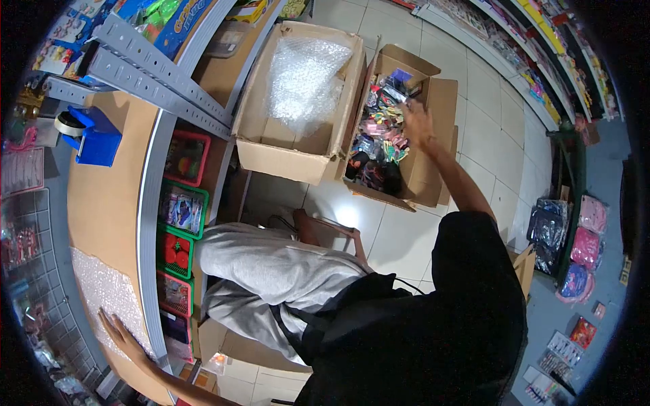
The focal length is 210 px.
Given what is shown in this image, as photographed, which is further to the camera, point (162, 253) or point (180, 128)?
point (162, 253)

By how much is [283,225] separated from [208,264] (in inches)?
20.75

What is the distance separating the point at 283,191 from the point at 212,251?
1.730ft

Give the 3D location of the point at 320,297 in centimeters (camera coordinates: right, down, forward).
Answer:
(0.5, 19.5, 41.8)

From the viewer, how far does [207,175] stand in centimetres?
48.2

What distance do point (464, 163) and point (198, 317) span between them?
1516 mm

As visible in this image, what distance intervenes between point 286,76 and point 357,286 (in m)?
0.538

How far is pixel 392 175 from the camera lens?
56.6 cm

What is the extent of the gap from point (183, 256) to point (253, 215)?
1.436ft

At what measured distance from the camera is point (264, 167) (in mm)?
464

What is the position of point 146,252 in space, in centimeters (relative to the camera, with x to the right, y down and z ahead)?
(-27.7, 7.4, 24.5)

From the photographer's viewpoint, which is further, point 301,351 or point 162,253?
point 162,253

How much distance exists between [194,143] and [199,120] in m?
0.154

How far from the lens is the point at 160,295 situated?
489 millimetres

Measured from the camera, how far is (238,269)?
0.437 m

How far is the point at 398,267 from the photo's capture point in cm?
102.4

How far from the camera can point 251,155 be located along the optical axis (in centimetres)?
43.5

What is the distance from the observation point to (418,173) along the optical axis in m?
0.501

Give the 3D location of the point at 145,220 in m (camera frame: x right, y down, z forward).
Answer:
(-0.261, 0.021, 0.233)

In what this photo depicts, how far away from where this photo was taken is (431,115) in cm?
46.1
